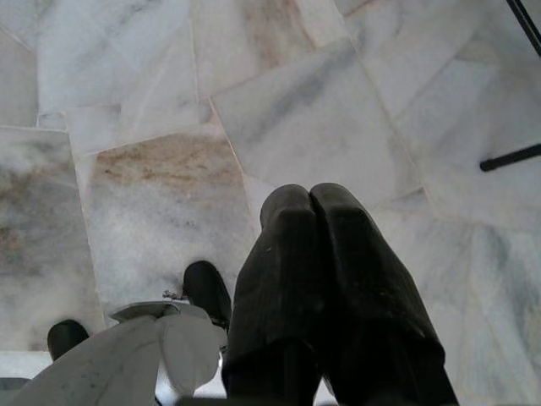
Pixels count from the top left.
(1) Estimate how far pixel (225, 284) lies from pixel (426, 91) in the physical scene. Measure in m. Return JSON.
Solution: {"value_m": 0.56}
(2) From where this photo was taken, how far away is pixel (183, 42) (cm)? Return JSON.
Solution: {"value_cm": 68}
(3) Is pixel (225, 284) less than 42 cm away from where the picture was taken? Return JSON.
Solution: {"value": false}
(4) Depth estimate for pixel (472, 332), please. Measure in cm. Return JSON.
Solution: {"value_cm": 65}
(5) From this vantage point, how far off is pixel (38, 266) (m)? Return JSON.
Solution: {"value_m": 0.63}
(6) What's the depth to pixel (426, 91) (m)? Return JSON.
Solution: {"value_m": 0.69}
